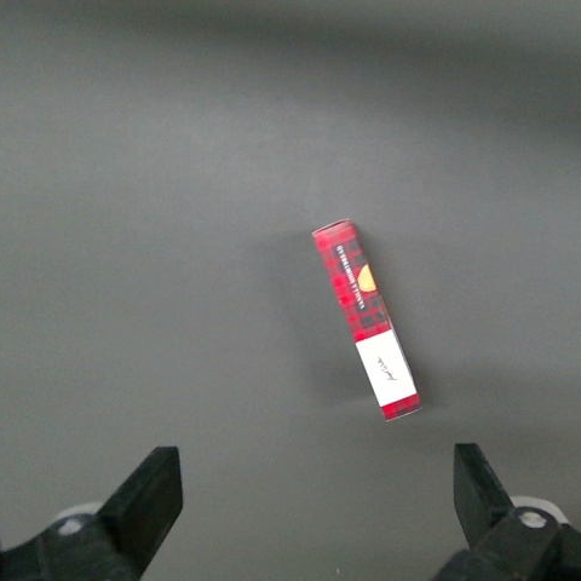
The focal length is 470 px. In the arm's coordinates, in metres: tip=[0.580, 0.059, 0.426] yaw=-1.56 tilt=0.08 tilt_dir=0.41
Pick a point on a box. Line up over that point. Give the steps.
Box: at (366, 317)
Where the gripper would land: (345, 319)
Gap right in the image ≈ 0.021 m
Gap up in the image ≈ 0.001 m
Image right, in the arm's axes = (cos(yaw), sin(yaw)) = (cos(-1.56), sin(-1.56)) = (0.011, -1.000)
Image up, in the arm's axes = (-sin(yaw), cos(yaw)) = (1.000, 0.011)
Move = gap right × image right + gap up × image up = 0.021 × (0.011, -1.000) + 0.001 × (1.000, 0.011) = (0.001, -0.021) m
Target = tip + move = (0.580, 0.059) + (0.001, -0.021) = (0.581, 0.038) m
Length of the move = √(0.001² + (-0.021)²) = 0.021 m
Already lined up (within 0.02 m)? 0.021 ≥ 0.02, so no
